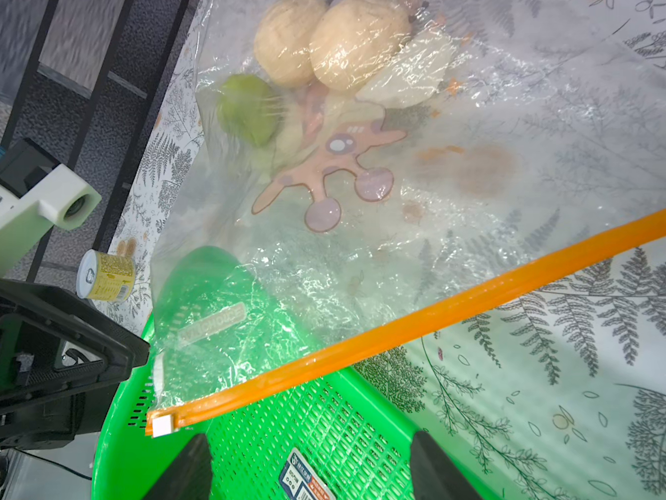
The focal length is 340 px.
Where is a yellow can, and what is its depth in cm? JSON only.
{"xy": [106, 272], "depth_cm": 52.3}
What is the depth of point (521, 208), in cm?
22.8
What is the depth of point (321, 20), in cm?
30.1
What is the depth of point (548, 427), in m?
0.196
